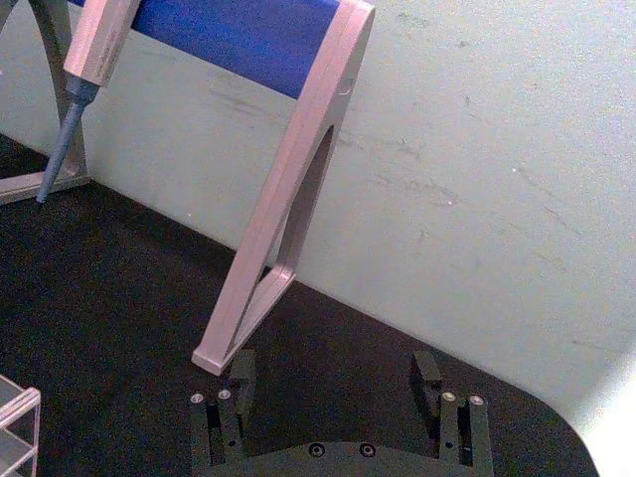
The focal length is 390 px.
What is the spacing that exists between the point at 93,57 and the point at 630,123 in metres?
0.418

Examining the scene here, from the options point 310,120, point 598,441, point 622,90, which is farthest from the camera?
point 598,441

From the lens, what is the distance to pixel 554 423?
393 millimetres

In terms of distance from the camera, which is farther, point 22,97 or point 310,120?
point 22,97

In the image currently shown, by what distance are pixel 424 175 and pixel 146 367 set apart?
295 millimetres

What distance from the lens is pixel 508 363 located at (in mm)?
426

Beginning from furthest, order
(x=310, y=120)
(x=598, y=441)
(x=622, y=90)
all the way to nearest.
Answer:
1. (x=598, y=441)
2. (x=622, y=90)
3. (x=310, y=120)

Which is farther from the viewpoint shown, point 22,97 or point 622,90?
point 22,97

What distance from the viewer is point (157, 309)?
0.335 meters

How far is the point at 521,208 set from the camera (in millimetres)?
370

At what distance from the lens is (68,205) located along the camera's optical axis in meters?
0.421

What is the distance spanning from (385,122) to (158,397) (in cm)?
30.2

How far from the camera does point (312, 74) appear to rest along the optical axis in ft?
0.824

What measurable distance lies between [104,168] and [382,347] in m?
0.394

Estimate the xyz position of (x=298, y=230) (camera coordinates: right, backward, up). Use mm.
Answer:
(-17, -393, 9)

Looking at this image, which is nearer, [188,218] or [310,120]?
[310,120]

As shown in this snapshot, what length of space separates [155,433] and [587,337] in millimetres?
408

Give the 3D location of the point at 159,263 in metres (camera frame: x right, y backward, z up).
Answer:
(-0.156, -0.391, -0.025)

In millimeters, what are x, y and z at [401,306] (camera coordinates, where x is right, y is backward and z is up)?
(97, -437, -76)

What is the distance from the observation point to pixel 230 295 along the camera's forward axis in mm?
286

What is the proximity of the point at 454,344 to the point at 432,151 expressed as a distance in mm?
215

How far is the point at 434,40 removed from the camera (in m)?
0.340

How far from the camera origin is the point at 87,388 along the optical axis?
255mm
